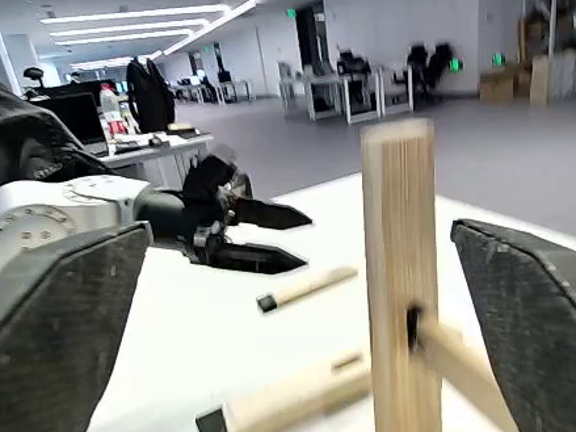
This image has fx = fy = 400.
Question: Tell me the depth offset from point (15, 269) to point (411, 351).
1: 14.1 cm
2: 10.0 cm
3: 19.9 cm
Answer: 1

Question: Tell me the depth offset from point (542, 309) to point (392, 368).
1: 26.2 cm
2: 14.1 cm
Answer: 2

Question: How far is point (499, 314) from me, looking through this camera?
1: 8.0 cm
2: 14.7 cm
Answer: 1

Question: How far back from the lens is point (55, 332)?
1: 18.4 cm
2: 10.9 cm
3: 6.5 cm
4: 3.9 cm
Answer: 3

Question: Guess how far point (570, 250) is from the lens.
1: 13.0 cm
2: 24.3 cm
3: 7.0 cm
Answer: 3

Question: Using depth, how far is point (570, 250) from point (392, 368)?
1: 28.2 cm
2: 15.5 cm
Answer: 2

